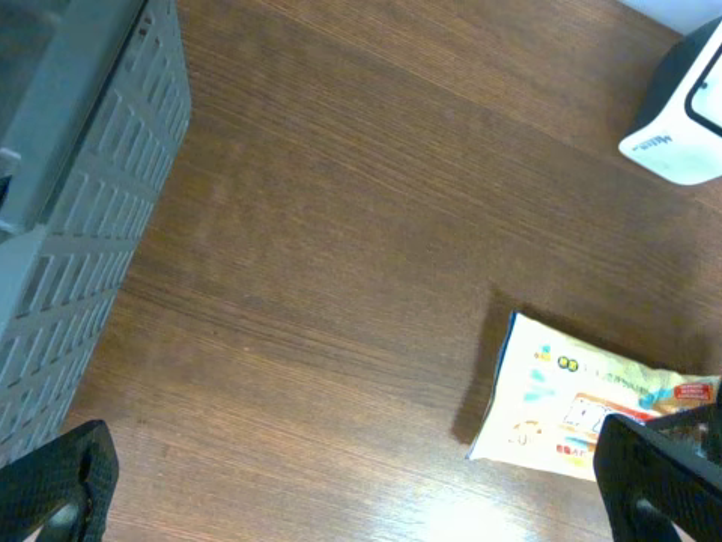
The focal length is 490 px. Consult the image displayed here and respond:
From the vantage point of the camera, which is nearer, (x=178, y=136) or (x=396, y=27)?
(x=178, y=136)

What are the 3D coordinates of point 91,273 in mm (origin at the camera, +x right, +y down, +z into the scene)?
(-152, 1, 272)

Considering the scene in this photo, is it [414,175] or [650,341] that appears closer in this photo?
[414,175]

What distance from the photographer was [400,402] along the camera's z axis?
1.446ft

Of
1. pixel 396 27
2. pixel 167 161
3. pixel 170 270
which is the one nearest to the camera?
pixel 167 161

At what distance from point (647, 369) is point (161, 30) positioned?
482 mm

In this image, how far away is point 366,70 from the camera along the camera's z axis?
1.425 ft

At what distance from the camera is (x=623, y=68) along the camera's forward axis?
0.471m

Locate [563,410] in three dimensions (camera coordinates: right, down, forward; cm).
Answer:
(18.4, 12.7, 44.2)

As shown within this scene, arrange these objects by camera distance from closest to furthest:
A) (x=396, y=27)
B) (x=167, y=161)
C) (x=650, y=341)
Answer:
(x=167, y=161) → (x=396, y=27) → (x=650, y=341)

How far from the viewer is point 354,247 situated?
1.422 feet

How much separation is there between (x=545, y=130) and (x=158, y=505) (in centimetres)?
48.1

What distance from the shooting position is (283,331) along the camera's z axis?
16.71 inches

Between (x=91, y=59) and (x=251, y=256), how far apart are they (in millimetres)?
287

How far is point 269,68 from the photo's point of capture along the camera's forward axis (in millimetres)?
422

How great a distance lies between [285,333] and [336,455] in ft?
0.387

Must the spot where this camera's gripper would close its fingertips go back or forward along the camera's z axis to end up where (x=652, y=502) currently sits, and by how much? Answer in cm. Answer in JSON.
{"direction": "back", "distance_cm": 2.1}

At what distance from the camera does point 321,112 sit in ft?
1.406

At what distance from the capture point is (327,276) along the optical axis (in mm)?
430

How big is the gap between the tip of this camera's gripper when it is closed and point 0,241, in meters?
0.125

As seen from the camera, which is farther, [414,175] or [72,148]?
[414,175]

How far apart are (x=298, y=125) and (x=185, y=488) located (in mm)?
326

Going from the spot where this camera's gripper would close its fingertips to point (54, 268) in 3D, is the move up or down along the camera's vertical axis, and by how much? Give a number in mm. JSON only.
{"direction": "up", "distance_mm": 35}

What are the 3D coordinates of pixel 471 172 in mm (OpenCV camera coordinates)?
(101, -91, 449)

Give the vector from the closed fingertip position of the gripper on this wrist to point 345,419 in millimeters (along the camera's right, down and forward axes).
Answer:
(-13, 97, 338)

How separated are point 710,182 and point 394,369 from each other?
369 millimetres

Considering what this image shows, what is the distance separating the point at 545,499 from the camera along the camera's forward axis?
1.516 feet
